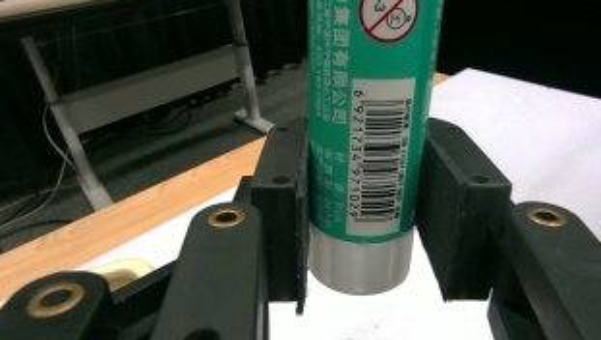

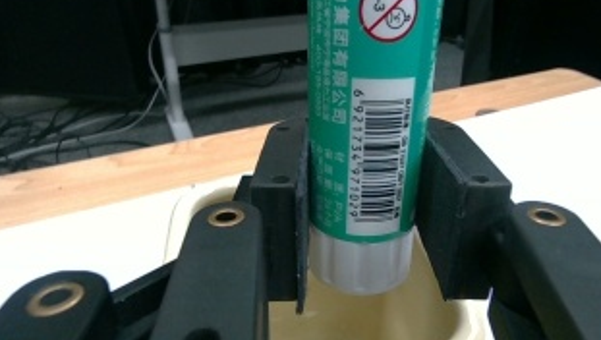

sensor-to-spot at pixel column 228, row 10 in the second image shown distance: 189.2 cm
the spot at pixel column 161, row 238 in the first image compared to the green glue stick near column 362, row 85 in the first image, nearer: the green glue stick near column 362, row 85 in the first image
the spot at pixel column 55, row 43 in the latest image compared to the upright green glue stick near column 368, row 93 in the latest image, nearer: the upright green glue stick near column 368, row 93 in the latest image
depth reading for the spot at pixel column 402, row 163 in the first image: 8.8 cm
